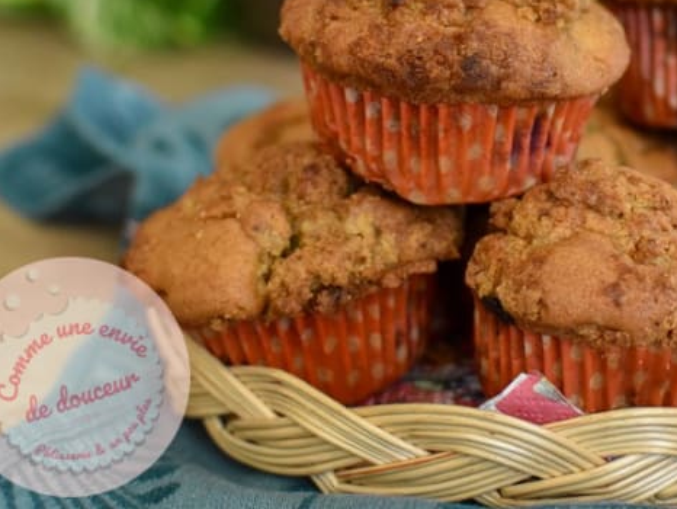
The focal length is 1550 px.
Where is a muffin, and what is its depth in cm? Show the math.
Pixel: (455, 63)
Opposite edges: (304, 71), (626, 51)
Size in pixels = sqrt((626 - 304)^2 + (71 - 51)^2) = 323 px
Actual size ≈ 7.1 cm
Depth = focal length * actual size / size in pixels = 1550 * 7.1 / 323 = 34.1 cm
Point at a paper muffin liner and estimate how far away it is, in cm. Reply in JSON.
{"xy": [616, 367], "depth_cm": 32.5}
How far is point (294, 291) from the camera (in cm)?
33.1
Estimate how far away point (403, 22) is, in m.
0.333
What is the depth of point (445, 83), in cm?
32.7
